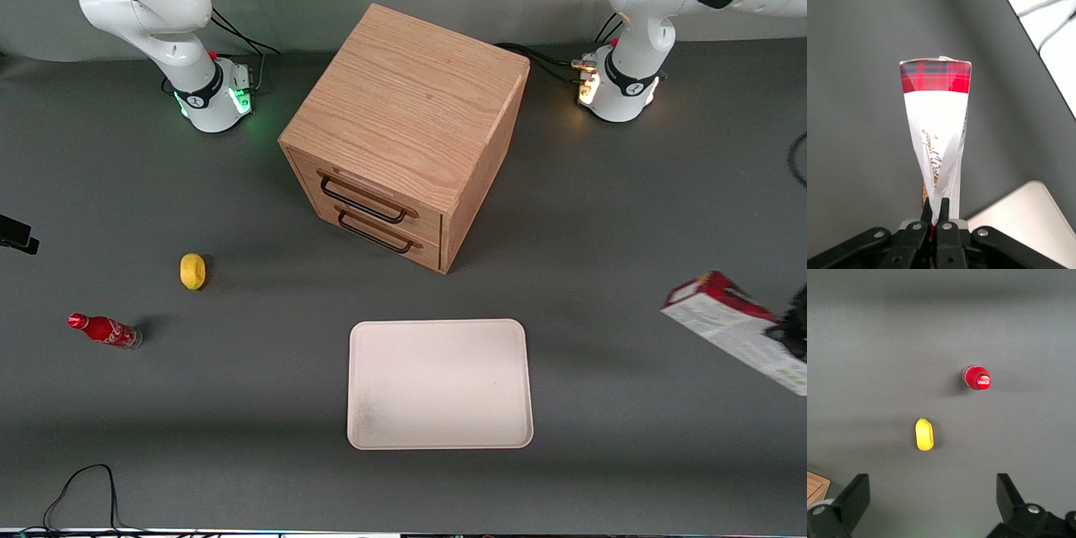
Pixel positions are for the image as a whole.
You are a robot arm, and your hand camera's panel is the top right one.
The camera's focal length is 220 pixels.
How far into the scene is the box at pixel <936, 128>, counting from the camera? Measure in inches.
5.1

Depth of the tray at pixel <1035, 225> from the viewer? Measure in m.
0.583

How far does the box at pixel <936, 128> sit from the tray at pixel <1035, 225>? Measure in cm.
58.0

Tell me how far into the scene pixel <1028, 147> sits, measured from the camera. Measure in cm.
56.3

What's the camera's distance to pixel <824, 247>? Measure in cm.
61.3

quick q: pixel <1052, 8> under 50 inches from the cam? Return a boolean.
True

